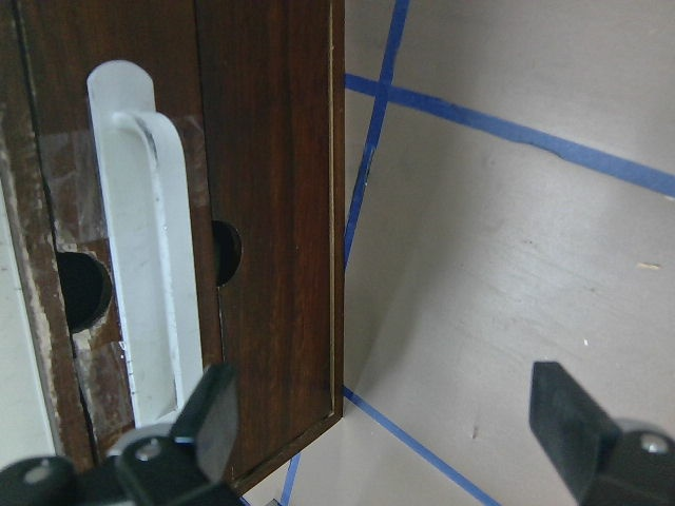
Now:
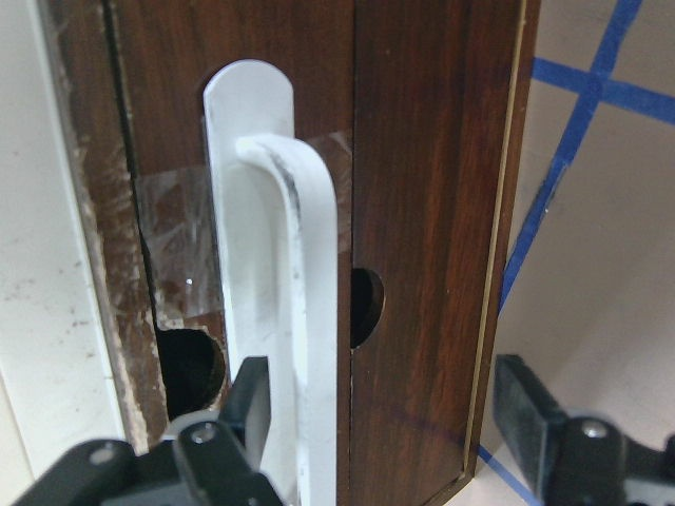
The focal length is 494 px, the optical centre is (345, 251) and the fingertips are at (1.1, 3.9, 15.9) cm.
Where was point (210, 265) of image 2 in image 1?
[96, 203]
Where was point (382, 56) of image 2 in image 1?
[221, 65]
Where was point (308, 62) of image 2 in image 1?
[164, 65]
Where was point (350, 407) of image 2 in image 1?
[221, 335]
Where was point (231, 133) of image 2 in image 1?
[108, 108]
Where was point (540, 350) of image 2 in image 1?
[376, 293]
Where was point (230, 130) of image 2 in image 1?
[107, 106]
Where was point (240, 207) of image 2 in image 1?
[117, 160]
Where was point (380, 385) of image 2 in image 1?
[246, 320]
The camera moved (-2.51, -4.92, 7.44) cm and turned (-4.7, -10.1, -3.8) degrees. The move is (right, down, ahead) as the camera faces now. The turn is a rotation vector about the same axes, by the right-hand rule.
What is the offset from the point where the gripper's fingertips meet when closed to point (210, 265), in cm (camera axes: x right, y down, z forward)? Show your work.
In image 1: (96, 203)
Lens distortion: small
Without the rotation = (96, 203) rotated by (4.7, 10.1, 3.8) degrees = (200, 154)
Shift in y = 154 - 265 = -111 px
Pixels from centre = 154 - 251 = -97 px
Depth = (focal length * move down - pixels from centre * move ahead) / shift = (494 * (-4.92) - (-97) * 7.44) / (-111) = (-2430.48 - (-721.68)) / (-111) = -1708.8 / (-111) = 15.4 cm
Right of the camera = (x - centre x) * depth / focal length = (210 - 345) * 15.4 / 494 = -4.2 cm
Down from the camera = (y - centre y) * depth / focal length = (265 - 251) * 15.4 / 494 = 0.4 cm
Offset = (right, down, depth) - fingertips = (-4.2, 0.4, 15.4) - (1.1, 3.9, 15.9) = (-5.3, -3.5, -0.5) cm
Between the fingers? no
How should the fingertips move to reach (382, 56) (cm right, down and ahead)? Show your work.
In image 1: (221, 65)
Lens distortion: small
Without the rotation = (221, 65) rotated by (4.7, 10.1, 3.8) degrees = (322, 18)
Shift in x = 322 - 382 = -60 px
Pixels from centre = 322 - 345 = -23 px
Depth = (focal length * move right - pixels from centre * move ahead) / shift = (494 * (-2.51) - (-23) * 7.44) / (-60) = (-1239.94 - (-171.12)) / (-60) = -1068.82 / (-60) = 17.8 cm
Right of the camera = (x - centre x) * depth / focal length = (382 - 345) * 17.8 / 494 = 1.3 cm
Down from the camera = (y - centre y) * depth / focal length = (56 - 251) * 17.8 / 494 = -7.0 cm
Offset = (right, down, depth) - fingertips = (1.3, -7.0, 17.8) - (1.1, 3.9, 15.9) = (0.2, -10.9, 1.9) cm
Between the fingers? no
